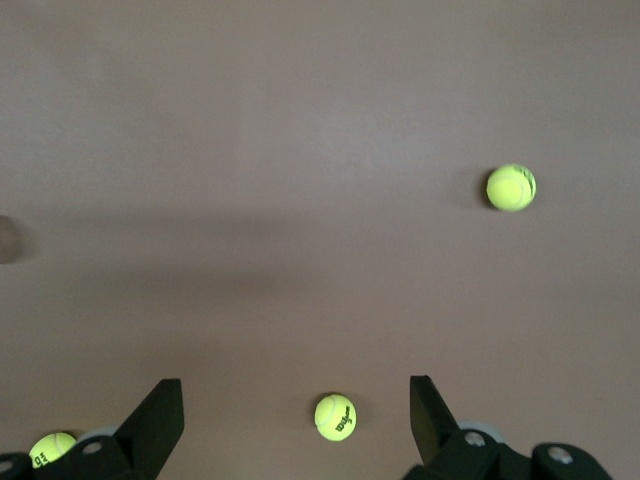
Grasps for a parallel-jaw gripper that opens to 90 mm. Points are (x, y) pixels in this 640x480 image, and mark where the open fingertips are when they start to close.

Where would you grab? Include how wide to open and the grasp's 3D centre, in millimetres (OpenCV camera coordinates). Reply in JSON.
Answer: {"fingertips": [[502, 216], [511, 158]], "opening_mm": 85, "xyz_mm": [275, -80, 573]}

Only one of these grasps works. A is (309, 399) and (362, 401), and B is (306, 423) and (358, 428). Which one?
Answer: B

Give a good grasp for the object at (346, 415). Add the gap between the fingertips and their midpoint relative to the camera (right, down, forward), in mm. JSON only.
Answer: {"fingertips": [[309, 416], [361, 411]], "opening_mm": 85, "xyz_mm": [21, 281, 628]}

